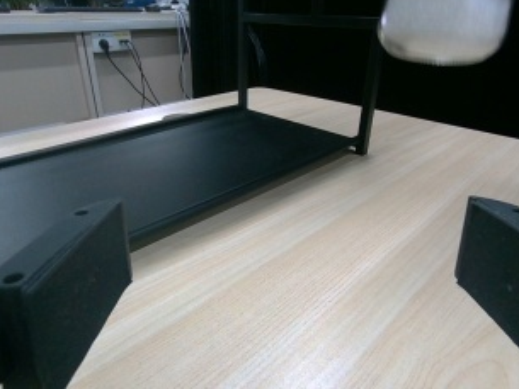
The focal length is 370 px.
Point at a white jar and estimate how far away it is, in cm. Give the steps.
Position in the image: (446, 19)
Endpoints: (380, 23), (507, 23)
Size in pixels = 507 - 380 = 127 px
Physical size ≈ 6.6 cm
Distance from the camera = focal length · physical size / size in pixels = 370 · 6.6 / 127 = 19.2 cm
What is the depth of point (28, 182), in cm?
33.9
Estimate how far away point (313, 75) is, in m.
1.218
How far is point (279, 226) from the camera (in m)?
0.288
